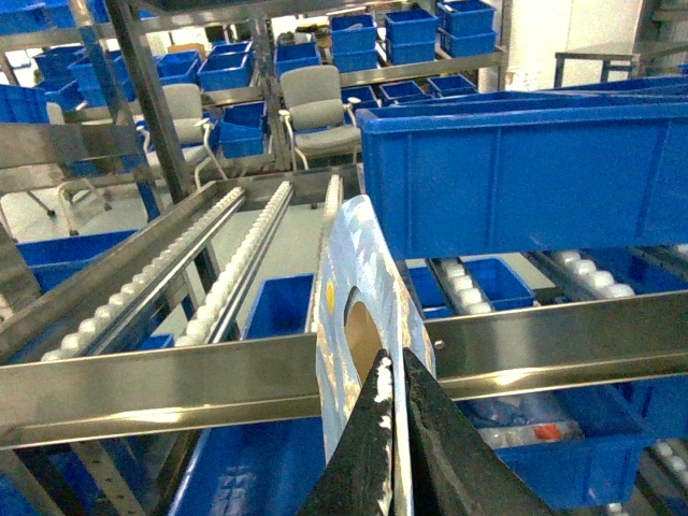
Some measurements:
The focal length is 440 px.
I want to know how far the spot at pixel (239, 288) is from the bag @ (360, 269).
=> 54 cm
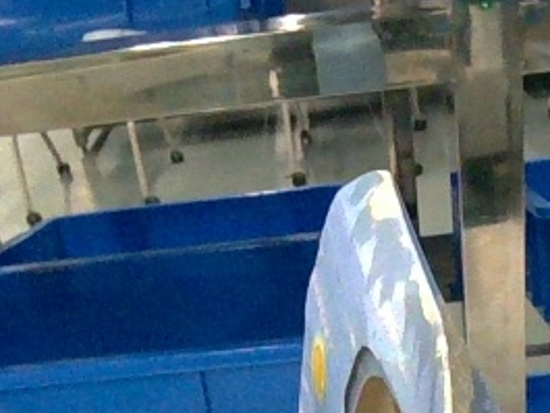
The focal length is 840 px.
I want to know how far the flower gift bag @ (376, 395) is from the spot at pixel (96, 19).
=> 67 cm
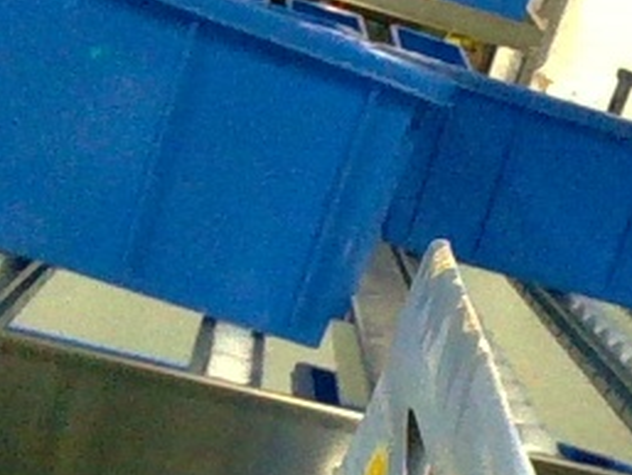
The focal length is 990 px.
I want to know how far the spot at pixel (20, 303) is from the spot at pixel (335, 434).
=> 22 cm
